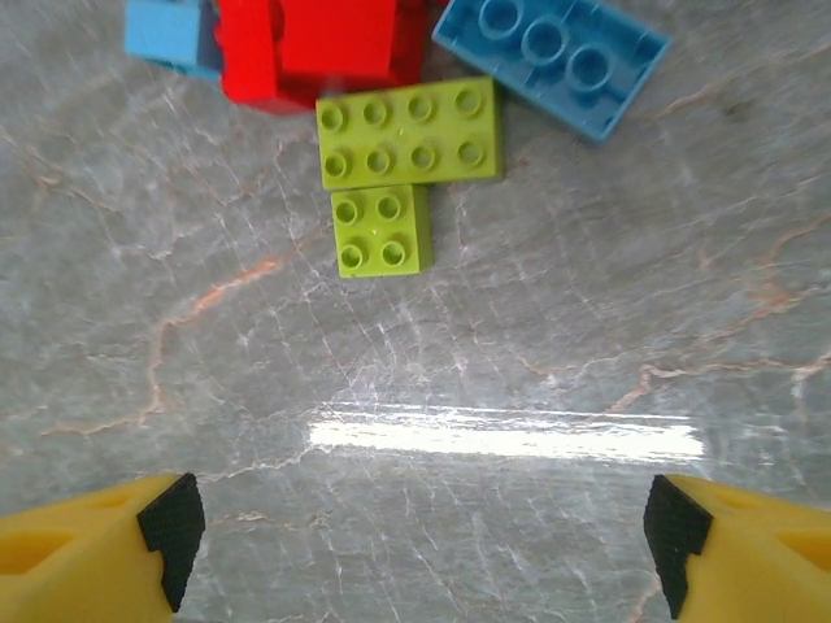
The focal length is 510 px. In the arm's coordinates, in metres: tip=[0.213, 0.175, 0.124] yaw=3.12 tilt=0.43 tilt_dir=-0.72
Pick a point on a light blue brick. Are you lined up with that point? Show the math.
Light blue brick: at (169, 33)
Where the gripper would land: (515, 349)
Gap right in the picture ~ -0.121 m
Gap up in the picture ~ 0.115 m
Picture right, in the arm's axes = (cos(yaw), sin(yaw)) = (cos(3.12), sin(3.12)) = (-1.000, 0.022)
Picture up, in the arm's axes = (-sin(yaw), cos(yaw)) = (-0.022, -1.000)
Move = gap right * picture right + gap up * picture up = -0.121 * (-1.000, 0.022) + 0.115 * (-0.022, -1.000) = (0.118, -0.118) m
Goal = tip + move = (0.213, 0.175) + (0.118, -0.118) = (0.331, 0.057) m
Length of the move = sqrt(0.118**2 + (-0.118)**2) = 0.167 m
Lined up (within 0.02 m)? 0.167 >= 0.02, so no
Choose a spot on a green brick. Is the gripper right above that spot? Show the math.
Green brick: at (425, 133)
Where the gripper would land: (515, 349)
Gap right in the picture ~ -0.030 m
Gap up in the picture ~ 0.078 m
Picture right, in the arm's axes = (cos(yaw), sin(yaw)) = (cos(3.12), sin(3.12)) = (-1.000, 0.022)
Picture up, in the arm's axes = (-sin(yaw), cos(yaw)) = (-0.022, -1.000)
Move = gap right * picture right + gap up * picture up = -0.030 * (-1.000, 0.022) + 0.078 * (-0.022, -1.000) = (0.028, -0.079) m
Goal = tip + move = (0.213, 0.175) + (0.028, -0.079) = (0.241, 0.096) m
Length of the move = sqrt(0.028**2 + (-0.079)**2) = 0.084 m
Lined up (within 0.02 m)? 0.084 >= 0.02, so no
